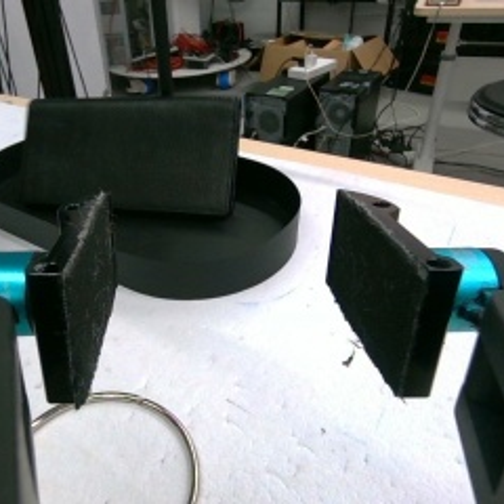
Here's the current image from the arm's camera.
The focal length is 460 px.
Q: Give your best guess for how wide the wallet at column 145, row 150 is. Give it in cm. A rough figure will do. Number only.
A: 9
